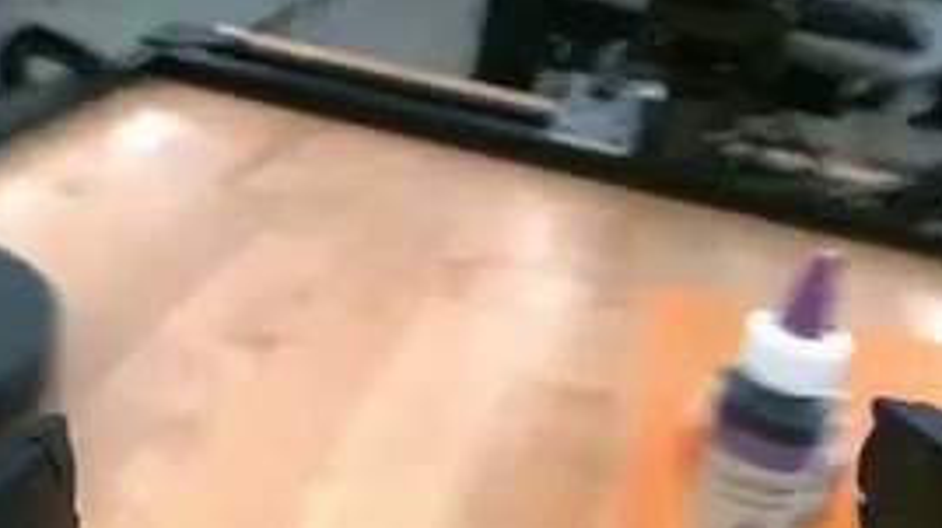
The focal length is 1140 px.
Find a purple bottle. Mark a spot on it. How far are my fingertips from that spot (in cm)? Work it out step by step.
Where the fingertips would meet: pixel (461, 435), depth ≈ 11.0 cm
Purple bottle: pixel (761, 466), depth ≈ 33.5 cm
Forward = object depth − fingertip depth = 33.5 − 11.0 = 22.5 cm
Right of the fingertips ≈ 11.0 cm
Down from the fingertips ≈ 4.9 cm
Distance = √(forward² + right² + down²) = √(22.5² + 11.0² + 4.9²) = 25.5 cm
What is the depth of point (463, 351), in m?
0.496
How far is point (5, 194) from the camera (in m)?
0.579
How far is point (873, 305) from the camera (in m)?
0.612
